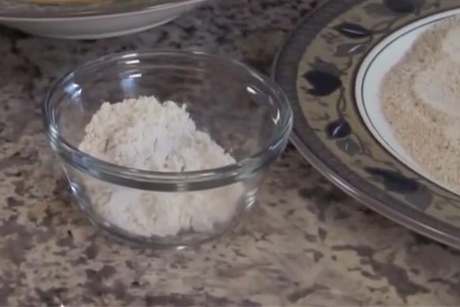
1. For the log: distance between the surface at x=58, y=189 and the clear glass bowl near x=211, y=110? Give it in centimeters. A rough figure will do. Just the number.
8
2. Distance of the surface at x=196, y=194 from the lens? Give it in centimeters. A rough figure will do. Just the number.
59
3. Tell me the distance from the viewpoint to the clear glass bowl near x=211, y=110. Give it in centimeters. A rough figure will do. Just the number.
65
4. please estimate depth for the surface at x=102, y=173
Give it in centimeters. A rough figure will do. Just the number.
59
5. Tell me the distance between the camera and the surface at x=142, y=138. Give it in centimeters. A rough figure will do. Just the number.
61
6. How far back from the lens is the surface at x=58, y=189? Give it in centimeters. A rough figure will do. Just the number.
63
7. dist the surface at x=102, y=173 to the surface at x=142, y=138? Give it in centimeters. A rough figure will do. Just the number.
3
